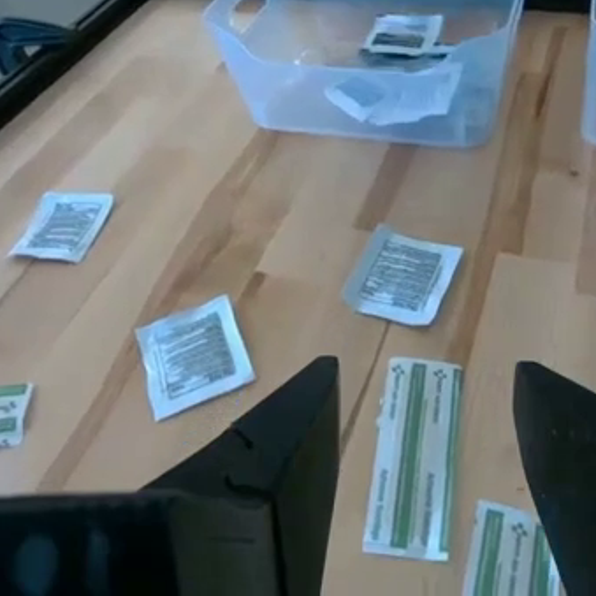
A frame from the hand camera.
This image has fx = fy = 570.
<question>How wide should I open the fingers to get around the green-and-white strip at column 417, row 443 (centimetres)? Just the number.</question>
<answer>3.4</answer>
<question>Along whichever side is longest, how long is the green-and-white strip at column 417, row 443 (centimetres)? Just the number.</question>
<answer>8.7</answer>
<question>I'd like to know the distance between the green strip at column 11, row 391 and the green-and-white strip at column 417, row 443. Report lengths in centimetres. Just the number.</question>
<answer>21.0</answer>
